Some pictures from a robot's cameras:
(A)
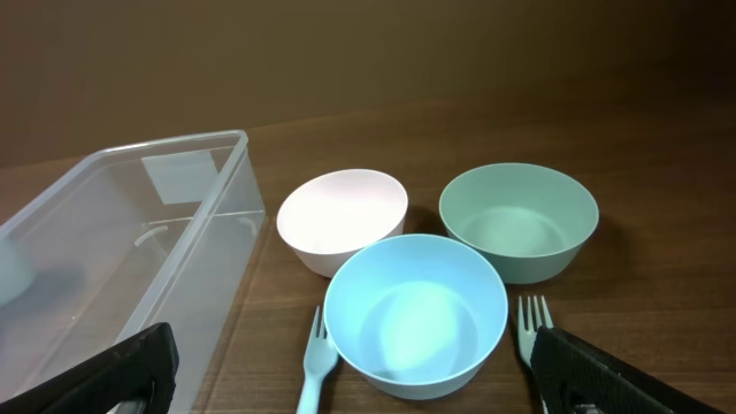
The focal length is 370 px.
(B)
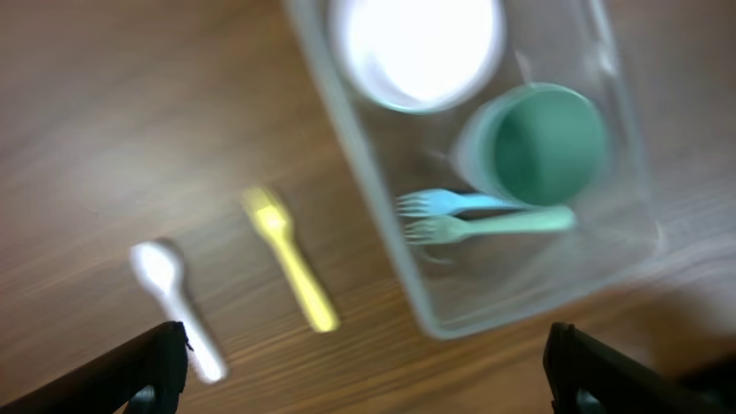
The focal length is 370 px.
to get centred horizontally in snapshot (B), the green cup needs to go left.
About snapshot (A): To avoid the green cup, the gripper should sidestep left.
